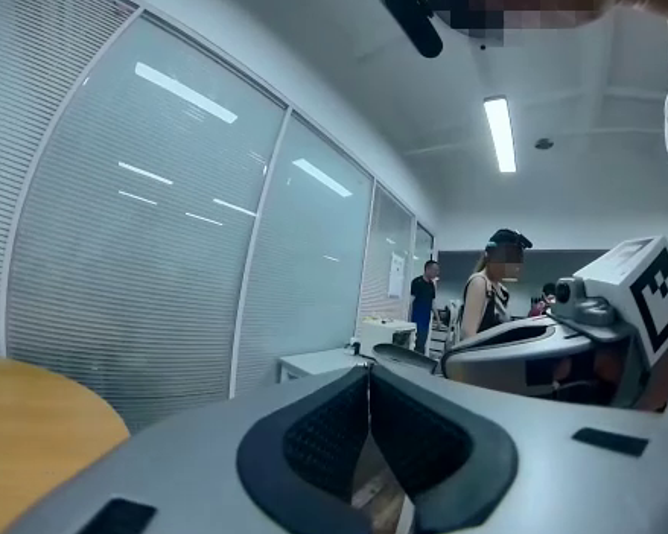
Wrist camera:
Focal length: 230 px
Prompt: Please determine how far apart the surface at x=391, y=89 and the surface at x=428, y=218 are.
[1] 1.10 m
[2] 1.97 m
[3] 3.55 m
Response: 2

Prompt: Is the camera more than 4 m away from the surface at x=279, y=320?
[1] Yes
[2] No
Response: 2

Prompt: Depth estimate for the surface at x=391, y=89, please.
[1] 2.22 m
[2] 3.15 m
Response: 1

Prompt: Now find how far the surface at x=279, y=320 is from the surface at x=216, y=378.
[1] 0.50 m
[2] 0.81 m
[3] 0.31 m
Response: 1

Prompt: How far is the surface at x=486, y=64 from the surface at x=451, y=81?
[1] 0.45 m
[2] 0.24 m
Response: 1

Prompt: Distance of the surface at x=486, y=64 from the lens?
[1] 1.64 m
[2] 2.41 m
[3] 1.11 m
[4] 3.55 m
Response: 1

